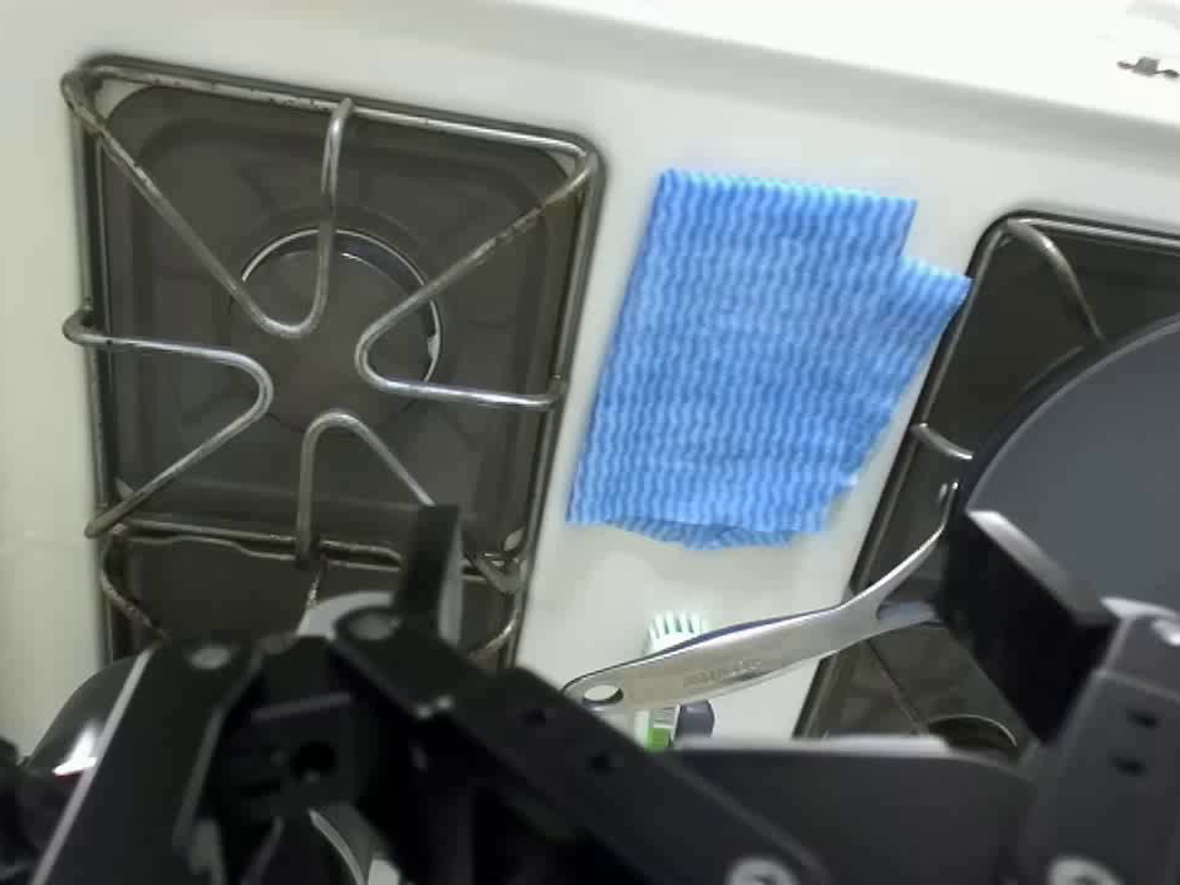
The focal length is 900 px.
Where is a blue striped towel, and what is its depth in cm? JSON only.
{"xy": [786, 317], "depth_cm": 40.2}
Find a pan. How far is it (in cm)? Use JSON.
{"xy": [1141, 465], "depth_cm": 39.7}
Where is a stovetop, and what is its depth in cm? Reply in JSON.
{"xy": [900, 686], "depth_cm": 50.5}
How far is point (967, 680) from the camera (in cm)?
51.2
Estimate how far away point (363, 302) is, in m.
0.400
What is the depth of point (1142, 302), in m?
0.411
